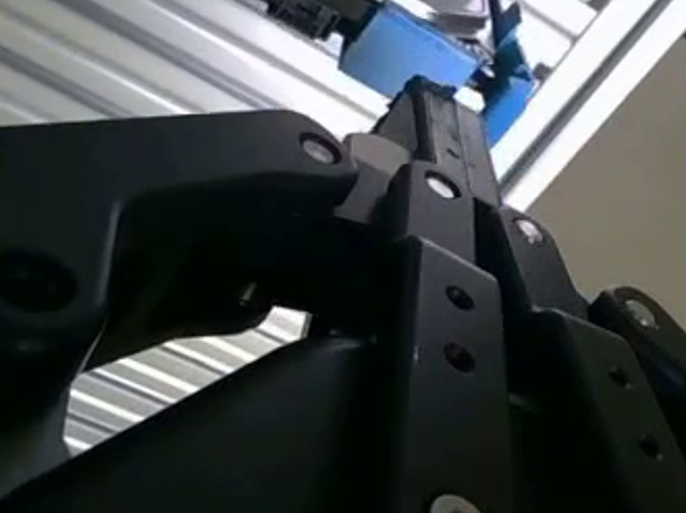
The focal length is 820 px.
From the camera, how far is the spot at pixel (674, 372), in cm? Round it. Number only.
10
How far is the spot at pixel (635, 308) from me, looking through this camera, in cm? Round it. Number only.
11
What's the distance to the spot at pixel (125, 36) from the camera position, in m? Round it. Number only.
0.35
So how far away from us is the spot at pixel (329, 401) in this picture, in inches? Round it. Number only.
3
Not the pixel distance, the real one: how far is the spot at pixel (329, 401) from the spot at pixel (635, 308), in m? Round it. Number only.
0.05
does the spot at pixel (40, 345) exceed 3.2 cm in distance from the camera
Yes
